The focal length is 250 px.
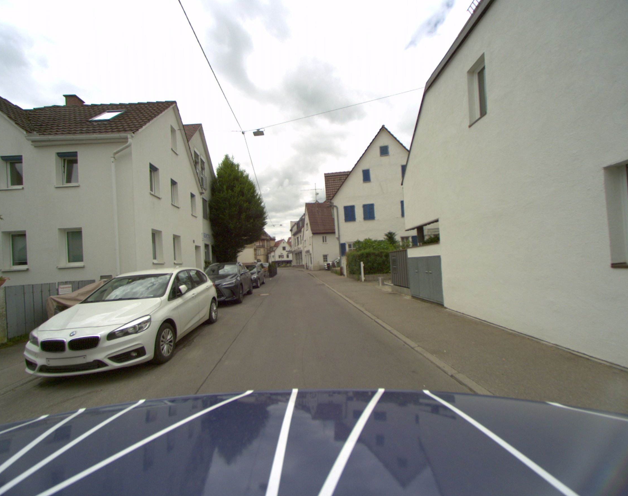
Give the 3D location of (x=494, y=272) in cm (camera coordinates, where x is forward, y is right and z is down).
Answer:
(483, 322, 45)

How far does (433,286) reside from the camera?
6.97 metres

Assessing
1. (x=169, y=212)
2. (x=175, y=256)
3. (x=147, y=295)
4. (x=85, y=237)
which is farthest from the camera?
(x=175, y=256)

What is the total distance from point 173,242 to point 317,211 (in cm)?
2765

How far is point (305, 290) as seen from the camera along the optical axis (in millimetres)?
13622

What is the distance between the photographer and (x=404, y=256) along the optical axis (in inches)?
355

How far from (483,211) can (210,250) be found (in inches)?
726

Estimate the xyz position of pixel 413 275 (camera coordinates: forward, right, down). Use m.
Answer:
(8.16, 3.06, 0.86)

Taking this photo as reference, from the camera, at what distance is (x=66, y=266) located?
777cm

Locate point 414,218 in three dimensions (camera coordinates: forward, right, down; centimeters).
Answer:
(801, 298, -87)

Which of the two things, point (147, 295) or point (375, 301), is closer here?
point (147, 295)

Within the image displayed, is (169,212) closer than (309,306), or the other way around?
(309,306)

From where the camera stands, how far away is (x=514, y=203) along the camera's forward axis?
4.34 metres

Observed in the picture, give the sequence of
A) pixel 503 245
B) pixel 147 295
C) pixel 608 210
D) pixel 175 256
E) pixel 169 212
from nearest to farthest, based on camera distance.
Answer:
pixel 608 210 < pixel 503 245 < pixel 147 295 < pixel 169 212 < pixel 175 256

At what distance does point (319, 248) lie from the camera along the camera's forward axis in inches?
1355

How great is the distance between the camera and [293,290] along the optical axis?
13914 millimetres

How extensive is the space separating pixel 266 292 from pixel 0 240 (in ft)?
32.6

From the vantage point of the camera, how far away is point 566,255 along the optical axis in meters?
3.59

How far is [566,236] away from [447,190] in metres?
2.93

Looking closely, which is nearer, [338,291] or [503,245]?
[503,245]

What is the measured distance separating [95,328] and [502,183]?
6.78 meters

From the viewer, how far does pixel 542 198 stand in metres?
3.88

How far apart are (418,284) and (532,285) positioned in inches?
149
